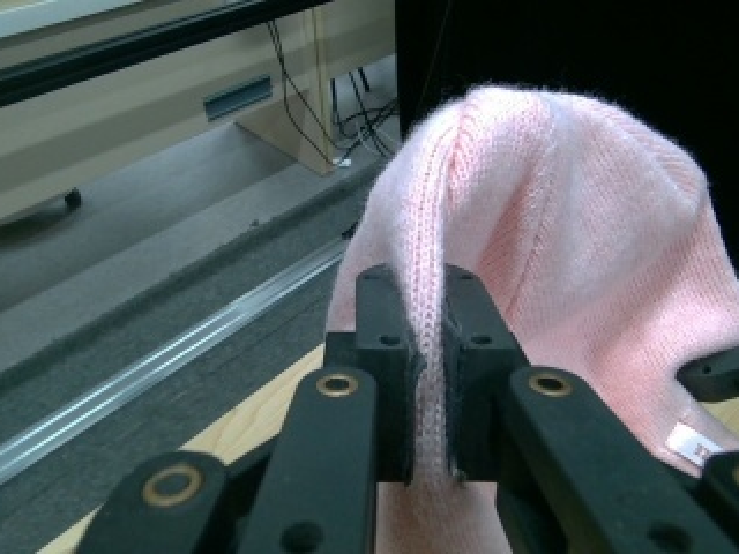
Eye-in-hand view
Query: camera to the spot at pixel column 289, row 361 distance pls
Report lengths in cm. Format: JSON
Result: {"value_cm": 120.1}
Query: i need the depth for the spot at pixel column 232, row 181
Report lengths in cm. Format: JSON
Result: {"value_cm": 168.8}
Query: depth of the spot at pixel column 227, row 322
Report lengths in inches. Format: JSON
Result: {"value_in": 49.7}
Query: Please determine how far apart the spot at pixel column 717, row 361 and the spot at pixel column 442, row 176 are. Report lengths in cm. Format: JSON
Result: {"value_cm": 14.4}
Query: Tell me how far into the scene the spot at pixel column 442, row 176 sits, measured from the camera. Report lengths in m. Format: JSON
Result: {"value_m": 0.104}
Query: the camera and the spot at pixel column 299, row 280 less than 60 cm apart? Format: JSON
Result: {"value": false}
